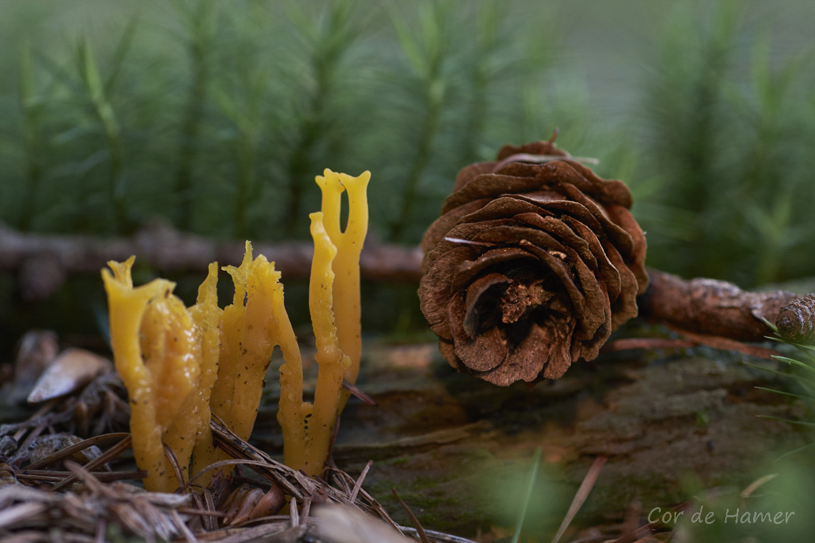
1. Now determine: the green plant stem at (110, 134) or the brown pine cone, which is farther from the camera?
green plant stem
2. How much is the distance from the branched yellow fungus at (329, 323) to the brown pine cone at (531, 266)? Use cm. Digits only.
2.4
3. How wide is the yellow coral fungus at (241, 347) where the fingers would close on it? Use cm. Digits only.
3.1
4. how big is the branched yellow fungus at (329, 323) lengthwise
Use cm. Digits only.
3.5
5. What is the Euclidean distance between the yellow coral fungus at (241, 347) and the green plant stem at (110, 134)? Use cm. Digits only.
6.2
6. 4 cm wide hole, the brown pine cone pass or not
(yes/no)
yes
7. Guess how far the branched yellow fungus at (329, 323) is from the lens. Use cm. Digits only.
8.2
